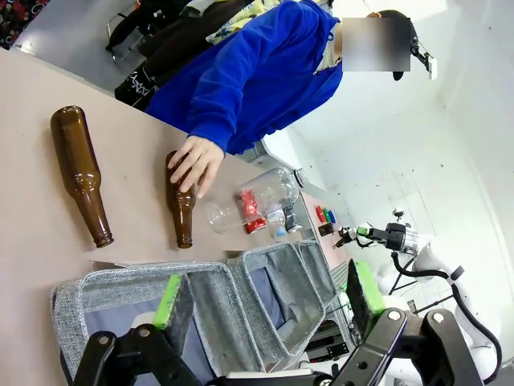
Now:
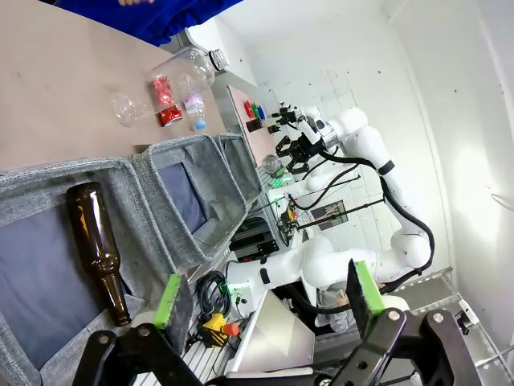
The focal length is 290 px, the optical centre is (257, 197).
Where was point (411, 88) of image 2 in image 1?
[473, 177]
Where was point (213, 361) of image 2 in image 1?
out of view
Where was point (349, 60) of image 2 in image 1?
[413, 158]
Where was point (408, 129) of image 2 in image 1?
[474, 220]
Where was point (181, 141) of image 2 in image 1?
[268, 248]
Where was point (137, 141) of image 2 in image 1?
[227, 247]
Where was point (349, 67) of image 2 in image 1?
[413, 164]
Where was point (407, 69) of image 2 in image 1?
[468, 158]
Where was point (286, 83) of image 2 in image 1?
[354, 186]
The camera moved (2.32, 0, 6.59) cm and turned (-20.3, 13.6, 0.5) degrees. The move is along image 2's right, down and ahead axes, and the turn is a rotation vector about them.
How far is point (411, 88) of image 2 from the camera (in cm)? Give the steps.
Same point in image 1: (473, 177)
Lens distortion: too large to triangulate
Estimated depth ~ 288.3 cm
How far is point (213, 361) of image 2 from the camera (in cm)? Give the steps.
Same point in image 1: out of view, so can't triangulate
Estimated depth ~ 75.6 cm
